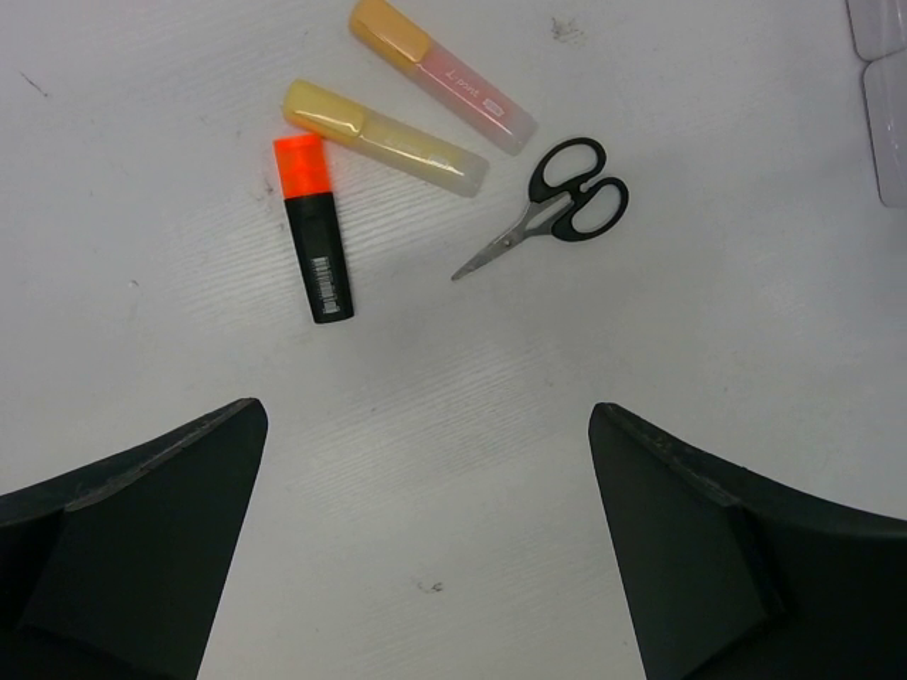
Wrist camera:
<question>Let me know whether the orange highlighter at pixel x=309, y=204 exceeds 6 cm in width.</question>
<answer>no</answer>
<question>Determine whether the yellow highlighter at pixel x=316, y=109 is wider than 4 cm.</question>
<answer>no</answer>
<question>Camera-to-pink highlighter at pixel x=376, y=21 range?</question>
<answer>The pink highlighter at pixel x=376, y=21 lies at roughly 29 cm from the camera.</answer>
